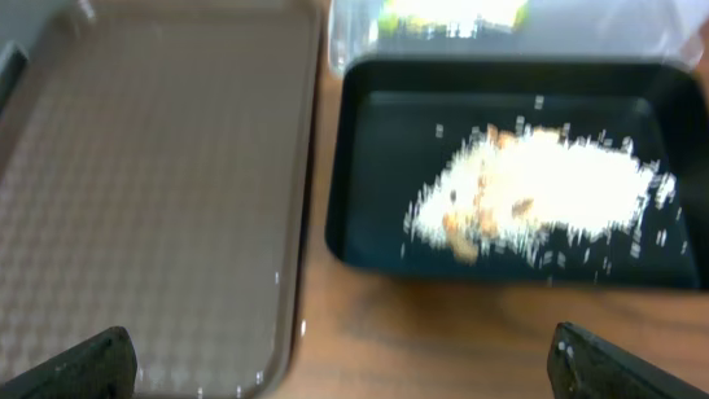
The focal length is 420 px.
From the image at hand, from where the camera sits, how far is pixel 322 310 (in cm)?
30.3

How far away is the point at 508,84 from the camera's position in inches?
14.45

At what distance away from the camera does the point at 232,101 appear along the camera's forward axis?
0.390 meters

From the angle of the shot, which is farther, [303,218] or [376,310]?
[303,218]

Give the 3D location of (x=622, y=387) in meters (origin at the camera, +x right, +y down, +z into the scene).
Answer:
(0.045, 0.032, 0.072)

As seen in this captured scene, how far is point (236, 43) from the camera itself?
1.386 ft

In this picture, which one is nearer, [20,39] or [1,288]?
[1,288]

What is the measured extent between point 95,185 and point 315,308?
225 millimetres

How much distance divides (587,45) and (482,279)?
0.794 ft

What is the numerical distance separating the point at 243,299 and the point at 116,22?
35.1 cm

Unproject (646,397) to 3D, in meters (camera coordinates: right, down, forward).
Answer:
(0.046, 0.031, 0.067)

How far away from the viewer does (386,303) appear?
0.304 meters

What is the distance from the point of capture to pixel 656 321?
0.291m

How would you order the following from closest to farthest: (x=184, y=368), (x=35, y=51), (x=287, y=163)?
(x=184, y=368)
(x=287, y=163)
(x=35, y=51)

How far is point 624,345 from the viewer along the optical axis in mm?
285

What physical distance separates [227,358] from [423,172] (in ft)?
0.674

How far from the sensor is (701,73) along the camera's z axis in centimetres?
37.9

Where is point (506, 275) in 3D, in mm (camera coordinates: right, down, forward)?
(109, 55, 308)

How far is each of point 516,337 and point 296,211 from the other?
18.4 centimetres

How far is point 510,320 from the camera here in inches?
11.62

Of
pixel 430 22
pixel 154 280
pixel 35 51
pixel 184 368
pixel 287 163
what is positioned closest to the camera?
pixel 184 368

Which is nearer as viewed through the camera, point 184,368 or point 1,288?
point 184,368

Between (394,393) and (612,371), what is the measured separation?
22.7 centimetres
